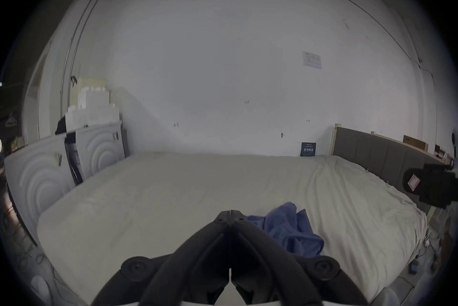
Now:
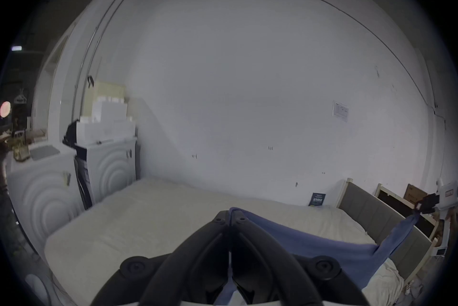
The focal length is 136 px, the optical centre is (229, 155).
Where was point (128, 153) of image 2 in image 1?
[115, 135]
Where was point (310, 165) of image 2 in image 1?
[291, 113]
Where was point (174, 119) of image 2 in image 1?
[153, 96]
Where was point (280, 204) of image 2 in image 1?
[269, 156]
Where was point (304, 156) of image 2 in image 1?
[283, 105]
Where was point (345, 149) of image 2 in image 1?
[325, 95]
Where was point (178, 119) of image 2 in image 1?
[157, 94]
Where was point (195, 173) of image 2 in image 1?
[179, 141]
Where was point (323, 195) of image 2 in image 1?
[314, 144]
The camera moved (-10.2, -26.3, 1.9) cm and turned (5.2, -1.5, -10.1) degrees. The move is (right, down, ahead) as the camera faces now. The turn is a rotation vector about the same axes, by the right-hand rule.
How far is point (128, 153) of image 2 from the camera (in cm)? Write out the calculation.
Match in image 1: (115, 135)
Lens distortion: too large to triangulate
Estimated depth ~ 101.4 cm
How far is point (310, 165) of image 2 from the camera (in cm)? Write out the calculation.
Match in image 1: (291, 113)
Lens distortion: too large to triangulate
Estimated depth ~ 111.7 cm
